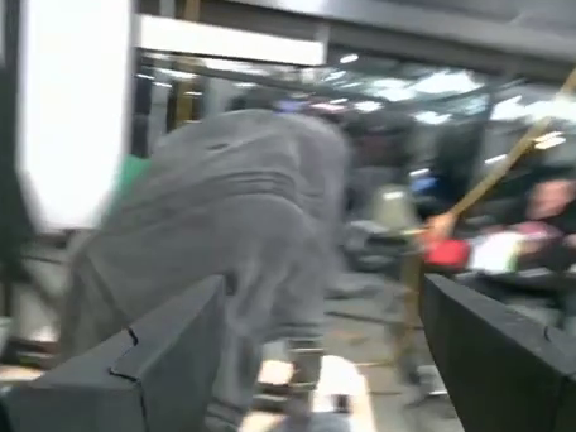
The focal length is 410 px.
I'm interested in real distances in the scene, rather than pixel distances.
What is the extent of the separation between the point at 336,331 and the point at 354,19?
8.150 ft

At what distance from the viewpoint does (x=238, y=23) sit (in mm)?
3405

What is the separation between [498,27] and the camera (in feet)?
10.645

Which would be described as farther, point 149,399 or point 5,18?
point 5,18

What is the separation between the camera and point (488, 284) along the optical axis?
2395mm

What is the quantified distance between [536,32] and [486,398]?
4.003 metres

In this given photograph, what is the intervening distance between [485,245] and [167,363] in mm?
2623

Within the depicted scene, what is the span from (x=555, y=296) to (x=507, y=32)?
2132 mm

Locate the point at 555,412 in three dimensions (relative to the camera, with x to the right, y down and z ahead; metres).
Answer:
(0.040, 0.029, 0.059)

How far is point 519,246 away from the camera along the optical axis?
250.7 cm

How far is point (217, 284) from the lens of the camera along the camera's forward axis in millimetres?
98

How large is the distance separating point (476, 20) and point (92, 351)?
12.673ft

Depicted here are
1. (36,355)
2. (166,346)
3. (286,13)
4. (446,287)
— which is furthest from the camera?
(286,13)

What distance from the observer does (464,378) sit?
8.4 centimetres

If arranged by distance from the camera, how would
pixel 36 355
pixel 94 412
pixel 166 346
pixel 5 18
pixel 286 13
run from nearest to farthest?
pixel 94 412
pixel 166 346
pixel 5 18
pixel 36 355
pixel 286 13

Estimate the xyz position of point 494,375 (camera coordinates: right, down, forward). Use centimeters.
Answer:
(3.8, 2.9, 7.4)

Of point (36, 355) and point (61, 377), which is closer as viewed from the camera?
point (61, 377)

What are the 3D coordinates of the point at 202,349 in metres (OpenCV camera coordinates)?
(-0.018, 0.027, 0.084)

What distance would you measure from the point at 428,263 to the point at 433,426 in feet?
2.904

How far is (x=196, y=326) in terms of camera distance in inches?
3.11

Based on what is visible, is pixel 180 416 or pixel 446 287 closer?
pixel 180 416

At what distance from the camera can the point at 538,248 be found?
8.285 ft

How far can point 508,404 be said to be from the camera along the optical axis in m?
0.070
